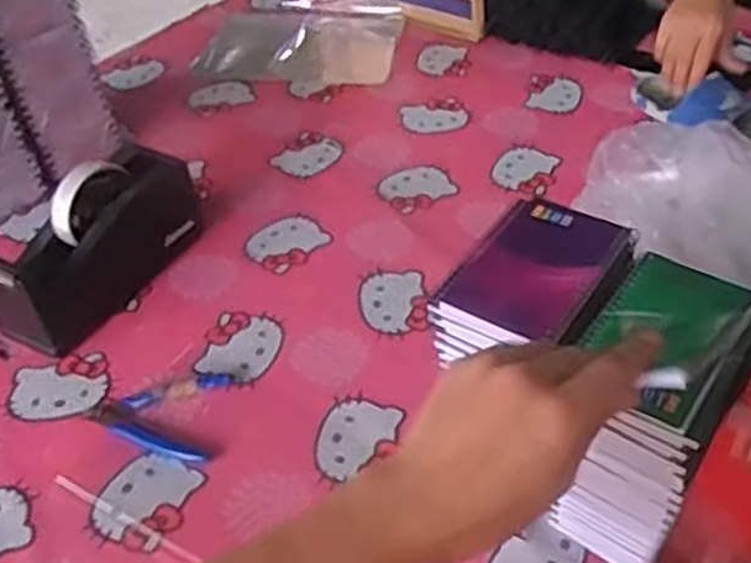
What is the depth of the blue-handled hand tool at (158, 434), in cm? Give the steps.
Edge pixels: (89, 416), (238, 381)
True size across the view ~ 12.6 cm
Size in the image = sqrt((238 - 89)**2 + (416 - 381)**2) = 153 px
Focal length ~ 900 px
Depth = focal length * true size / size in the image = 900 * 12.6 / 153 = 74.1 cm
